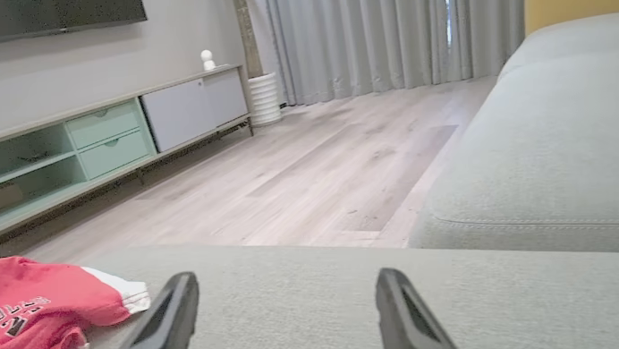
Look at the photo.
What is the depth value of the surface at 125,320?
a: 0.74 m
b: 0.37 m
b
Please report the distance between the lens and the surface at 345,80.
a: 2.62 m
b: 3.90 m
b
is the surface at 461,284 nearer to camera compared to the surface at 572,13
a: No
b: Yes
b
